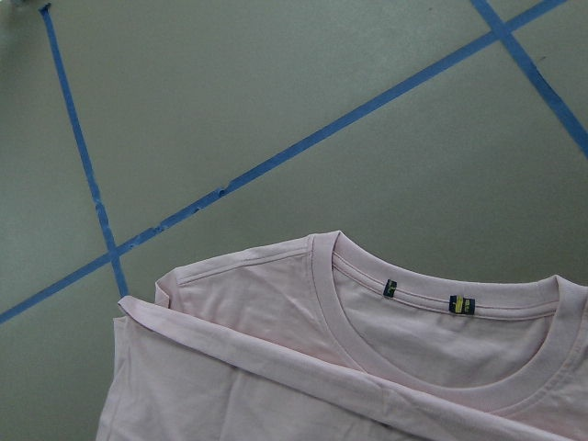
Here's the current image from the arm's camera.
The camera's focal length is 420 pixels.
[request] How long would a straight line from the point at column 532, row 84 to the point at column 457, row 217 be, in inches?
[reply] About 4.6 inches
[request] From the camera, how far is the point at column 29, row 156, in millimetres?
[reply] About 478 millimetres
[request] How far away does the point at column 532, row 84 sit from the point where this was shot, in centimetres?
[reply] About 32.1 centimetres
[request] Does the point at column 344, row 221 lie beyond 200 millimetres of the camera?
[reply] Yep
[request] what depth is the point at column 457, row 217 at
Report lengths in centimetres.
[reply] About 31.7 centimetres
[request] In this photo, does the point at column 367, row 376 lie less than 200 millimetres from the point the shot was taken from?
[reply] Nope
